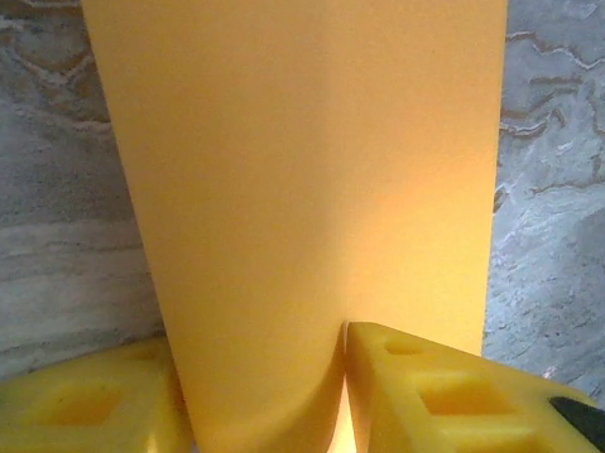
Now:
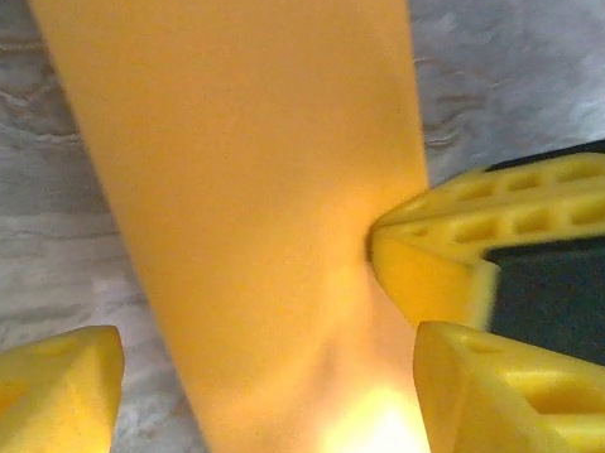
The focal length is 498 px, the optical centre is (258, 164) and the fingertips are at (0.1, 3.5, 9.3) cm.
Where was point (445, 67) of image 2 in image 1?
[542, 44]
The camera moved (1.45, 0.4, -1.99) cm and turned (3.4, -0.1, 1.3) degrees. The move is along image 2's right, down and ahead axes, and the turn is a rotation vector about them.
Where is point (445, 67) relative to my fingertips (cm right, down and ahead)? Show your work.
Match in image 1: (542, 44)
Lens distortion: small
Without the rotation = (542, 44) rotated by (-3.4, 0.1, -1.3) degrees = (537, 68)
Disparity in x = 537 - 445 = 92 px
Pixels from centre = 537 - 258 = 279 px
Depth = (focal length * move right - pixels from centre * move ahead) / disparity = (498 * 1.45 - 279 * (-1.99)) / 92 = (722.1 - (-555.21)) / 92 = 1277.31 / 92 = 13.9 cm
Right of the camera = (x - centre x) * depth / focal length = (445 - 258) * 13.9 / 498 = 5.2 cm
Down from the camera = (y - centre y) * depth / focal length = (67 - 164) * 13.9 / 498 = -2.7 cm
Offset = (right, down, depth) - fingertips = (5.2, -2.7, 13.9) - (0.1, 3.5, 9.3) = (5.1, -6.2, 4.6) cm
Between the fingers? no
